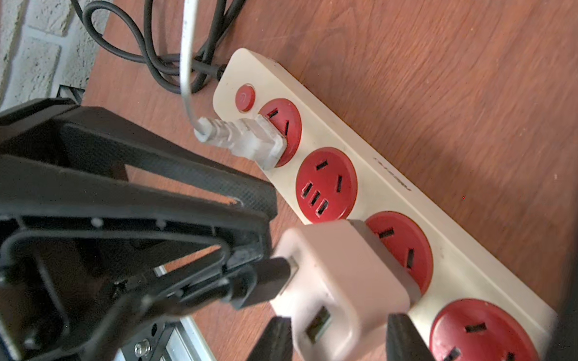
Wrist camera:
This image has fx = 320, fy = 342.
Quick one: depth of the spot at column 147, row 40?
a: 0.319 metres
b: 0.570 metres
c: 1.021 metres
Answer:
a
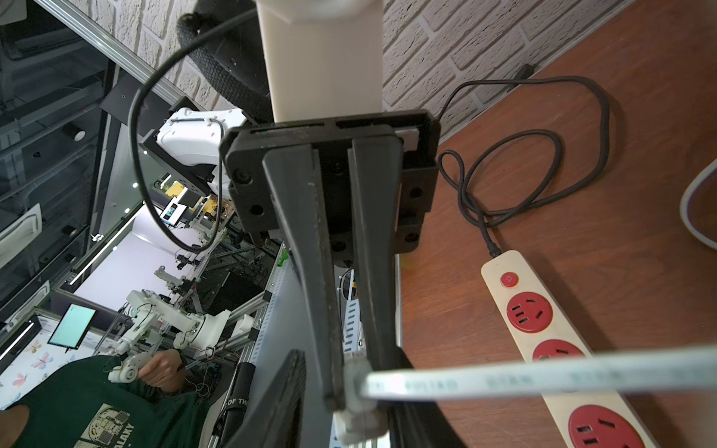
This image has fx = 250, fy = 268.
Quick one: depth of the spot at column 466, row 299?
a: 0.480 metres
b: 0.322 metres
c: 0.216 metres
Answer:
b
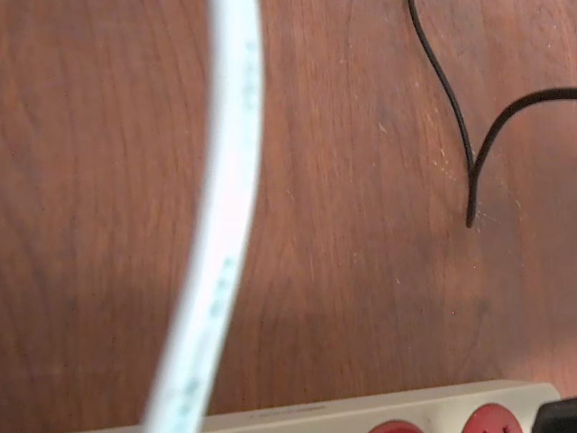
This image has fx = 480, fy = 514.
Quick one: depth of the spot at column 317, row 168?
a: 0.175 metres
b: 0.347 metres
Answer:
a
